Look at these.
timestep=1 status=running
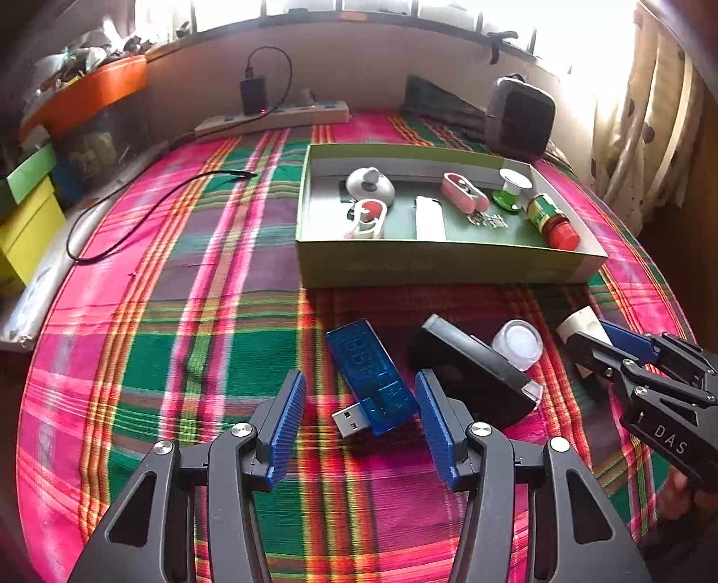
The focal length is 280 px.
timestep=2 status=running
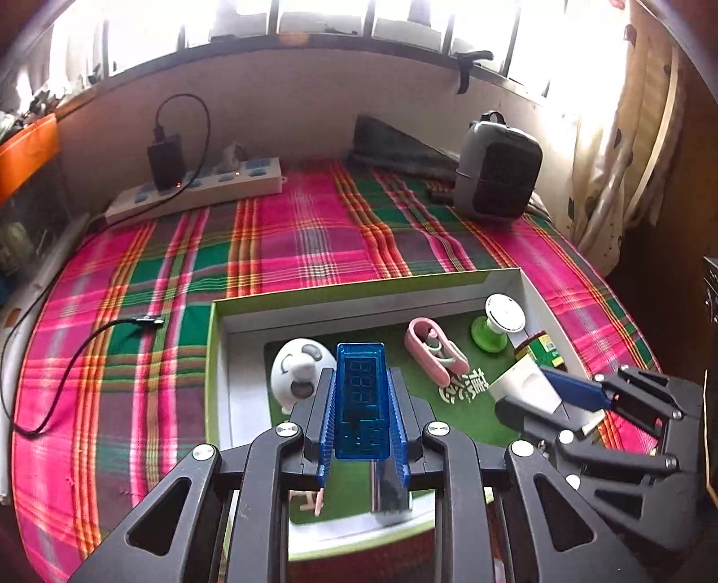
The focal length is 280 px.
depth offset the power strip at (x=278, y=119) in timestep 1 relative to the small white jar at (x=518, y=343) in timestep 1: 22 cm
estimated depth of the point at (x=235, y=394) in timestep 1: 12 cm
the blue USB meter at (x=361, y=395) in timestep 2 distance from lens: 11 cm
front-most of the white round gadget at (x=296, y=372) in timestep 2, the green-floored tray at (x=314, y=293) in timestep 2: the white round gadget
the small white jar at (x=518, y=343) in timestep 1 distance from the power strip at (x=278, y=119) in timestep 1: 44 cm
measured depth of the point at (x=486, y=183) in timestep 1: 25 cm
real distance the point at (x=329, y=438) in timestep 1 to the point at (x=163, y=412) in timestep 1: 9 cm
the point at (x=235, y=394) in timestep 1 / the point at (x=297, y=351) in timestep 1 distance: 4 cm
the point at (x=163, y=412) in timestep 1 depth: 11 cm
